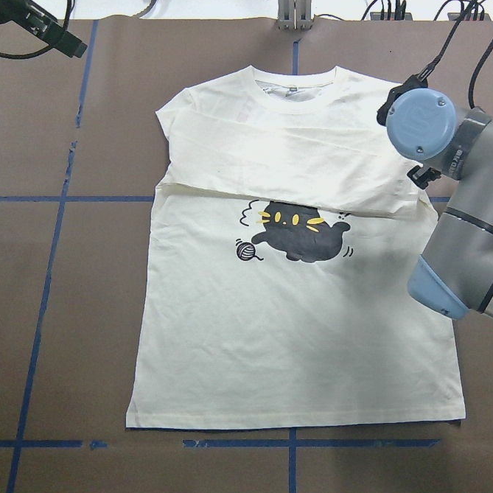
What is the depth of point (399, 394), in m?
0.78
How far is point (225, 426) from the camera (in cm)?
76.3
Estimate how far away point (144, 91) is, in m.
0.98
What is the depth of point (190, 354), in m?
0.80
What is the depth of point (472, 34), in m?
1.03
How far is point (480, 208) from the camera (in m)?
0.55
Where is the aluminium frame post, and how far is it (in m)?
(294, 12), 0.991 m
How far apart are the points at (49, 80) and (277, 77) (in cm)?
43.4
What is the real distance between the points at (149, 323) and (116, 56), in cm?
53.6
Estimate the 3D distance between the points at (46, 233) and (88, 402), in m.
0.30
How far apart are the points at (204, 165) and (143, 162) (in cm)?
11.5
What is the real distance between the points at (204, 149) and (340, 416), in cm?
51.6
